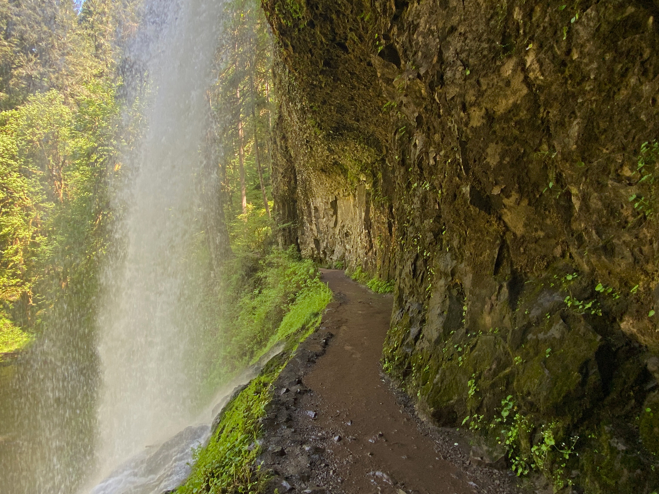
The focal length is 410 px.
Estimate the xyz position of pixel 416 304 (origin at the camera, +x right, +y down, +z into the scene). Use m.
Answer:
(1.27, 0.84, 6.05)

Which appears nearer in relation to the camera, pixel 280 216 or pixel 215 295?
pixel 215 295

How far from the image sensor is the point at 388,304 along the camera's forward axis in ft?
32.0

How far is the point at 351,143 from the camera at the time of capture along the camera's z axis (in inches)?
451

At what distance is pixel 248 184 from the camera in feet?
80.2

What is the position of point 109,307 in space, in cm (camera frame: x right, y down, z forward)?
(-961, 262, 1772)

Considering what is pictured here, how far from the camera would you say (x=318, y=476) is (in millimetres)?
3715

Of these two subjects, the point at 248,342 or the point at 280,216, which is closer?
the point at 248,342

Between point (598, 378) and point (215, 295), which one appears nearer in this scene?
point (598, 378)

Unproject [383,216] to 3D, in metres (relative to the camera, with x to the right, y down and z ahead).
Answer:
(1.47, -0.86, 11.33)

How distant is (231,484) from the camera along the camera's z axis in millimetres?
3865

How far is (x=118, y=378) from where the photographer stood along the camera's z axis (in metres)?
15.3

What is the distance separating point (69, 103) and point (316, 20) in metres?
27.7

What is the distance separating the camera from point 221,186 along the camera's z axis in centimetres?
1781

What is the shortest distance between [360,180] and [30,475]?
46.9 feet

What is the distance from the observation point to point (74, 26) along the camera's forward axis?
104ft

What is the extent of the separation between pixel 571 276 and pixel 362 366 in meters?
3.56

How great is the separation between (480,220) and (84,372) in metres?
19.4

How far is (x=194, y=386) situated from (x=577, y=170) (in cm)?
1298

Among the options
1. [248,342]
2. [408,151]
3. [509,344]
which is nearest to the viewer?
[509,344]

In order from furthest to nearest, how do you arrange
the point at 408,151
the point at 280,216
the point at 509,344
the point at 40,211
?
the point at 40,211 > the point at 280,216 > the point at 408,151 > the point at 509,344

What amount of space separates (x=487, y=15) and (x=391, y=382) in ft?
14.8

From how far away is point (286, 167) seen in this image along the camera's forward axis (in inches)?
687
